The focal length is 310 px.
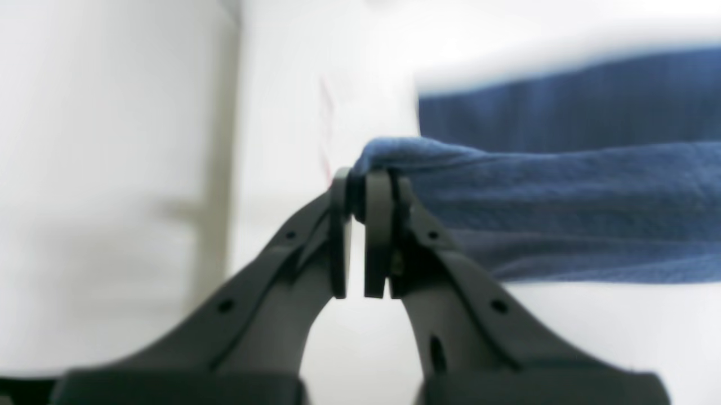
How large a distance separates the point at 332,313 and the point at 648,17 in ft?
1.62

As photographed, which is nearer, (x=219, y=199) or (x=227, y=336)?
(x=227, y=336)

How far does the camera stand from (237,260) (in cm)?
45.5

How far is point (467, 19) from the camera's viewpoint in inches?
16.41

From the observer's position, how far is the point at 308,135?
18.54 inches

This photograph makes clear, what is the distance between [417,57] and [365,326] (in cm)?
36.9

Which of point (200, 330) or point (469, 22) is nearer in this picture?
point (200, 330)

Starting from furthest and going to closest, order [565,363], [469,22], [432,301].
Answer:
[469,22] > [432,301] > [565,363]

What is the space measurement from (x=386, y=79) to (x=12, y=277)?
1.643ft

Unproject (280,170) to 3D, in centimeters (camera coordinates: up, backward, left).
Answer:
(5.4, -47.3, 13.3)

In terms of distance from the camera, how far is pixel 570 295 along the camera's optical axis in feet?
0.97

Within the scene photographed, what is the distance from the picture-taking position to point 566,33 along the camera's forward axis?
0.36 metres

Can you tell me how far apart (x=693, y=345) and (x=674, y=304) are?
34mm

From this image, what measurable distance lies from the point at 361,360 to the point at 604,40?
45.8cm

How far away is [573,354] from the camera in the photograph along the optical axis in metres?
0.05

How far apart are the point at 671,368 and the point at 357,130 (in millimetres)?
410

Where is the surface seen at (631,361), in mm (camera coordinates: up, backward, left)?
(-138, -265, -233)

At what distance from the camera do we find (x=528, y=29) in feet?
1.25

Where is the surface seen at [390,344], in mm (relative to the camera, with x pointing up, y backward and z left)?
(-155, -340, -26)

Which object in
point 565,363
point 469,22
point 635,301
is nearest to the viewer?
point 565,363

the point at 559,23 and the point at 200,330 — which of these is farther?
the point at 559,23

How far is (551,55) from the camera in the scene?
36.3cm

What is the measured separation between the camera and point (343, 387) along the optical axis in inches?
13.54
